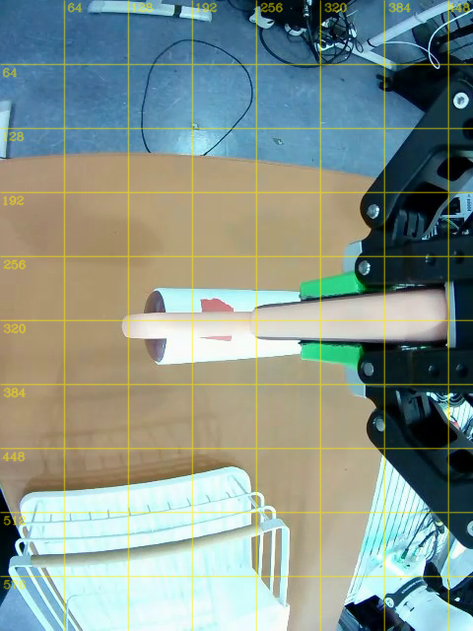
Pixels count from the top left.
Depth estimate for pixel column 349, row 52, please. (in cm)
Around 132.8 centimeters
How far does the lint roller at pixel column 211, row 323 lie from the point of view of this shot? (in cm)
Around 16.9 centimeters
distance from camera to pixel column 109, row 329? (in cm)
Around 38.0 centimeters
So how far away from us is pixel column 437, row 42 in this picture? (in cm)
Around 135.3 centimeters
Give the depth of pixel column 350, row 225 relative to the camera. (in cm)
Around 47.2 centimeters
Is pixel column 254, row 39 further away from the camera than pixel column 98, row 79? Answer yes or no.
Yes
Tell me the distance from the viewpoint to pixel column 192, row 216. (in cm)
Around 39.5 centimeters
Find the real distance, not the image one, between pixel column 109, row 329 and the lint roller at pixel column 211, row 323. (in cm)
Around 25.1 centimeters
